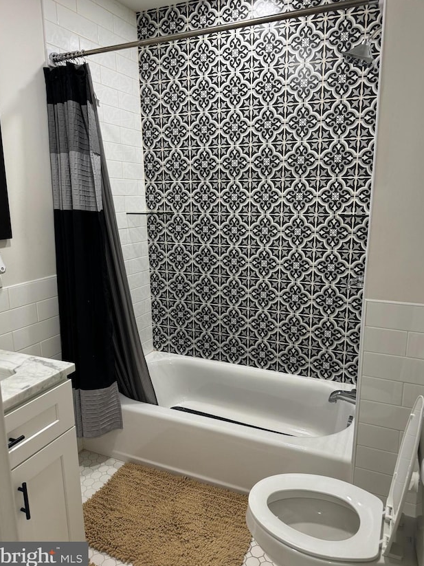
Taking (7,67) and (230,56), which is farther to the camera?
(230,56)

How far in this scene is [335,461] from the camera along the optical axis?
6.57 ft

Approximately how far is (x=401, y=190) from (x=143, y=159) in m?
1.92

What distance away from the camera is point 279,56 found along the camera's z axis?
8.24 feet

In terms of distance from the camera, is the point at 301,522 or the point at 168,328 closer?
the point at 301,522

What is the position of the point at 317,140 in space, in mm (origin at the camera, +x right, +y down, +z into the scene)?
(630, -847, 2501)

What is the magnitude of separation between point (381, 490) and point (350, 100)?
6.61ft

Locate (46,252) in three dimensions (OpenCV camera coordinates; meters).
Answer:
(-0.91, -0.17, 2.31)

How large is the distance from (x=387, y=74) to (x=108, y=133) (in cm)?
174

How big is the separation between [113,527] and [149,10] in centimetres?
308

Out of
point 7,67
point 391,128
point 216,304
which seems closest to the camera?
point 391,128

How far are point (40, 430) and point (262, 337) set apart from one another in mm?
1688

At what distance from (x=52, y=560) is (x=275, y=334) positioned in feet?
6.47

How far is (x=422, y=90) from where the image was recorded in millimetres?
1534

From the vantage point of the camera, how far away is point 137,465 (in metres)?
2.51

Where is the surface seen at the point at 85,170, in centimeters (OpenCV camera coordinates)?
(-67, -60, 224)

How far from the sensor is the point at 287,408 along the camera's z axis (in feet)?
9.18

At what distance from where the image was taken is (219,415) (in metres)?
2.92

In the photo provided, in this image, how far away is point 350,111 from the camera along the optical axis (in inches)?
94.4

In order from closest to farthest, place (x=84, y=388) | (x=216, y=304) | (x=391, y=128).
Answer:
1. (x=391, y=128)
2. (x=84, y=388)
3. (x=216, y=304)

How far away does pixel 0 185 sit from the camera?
1981 mm

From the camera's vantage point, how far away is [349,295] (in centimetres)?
259

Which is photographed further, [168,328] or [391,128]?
[168,328]
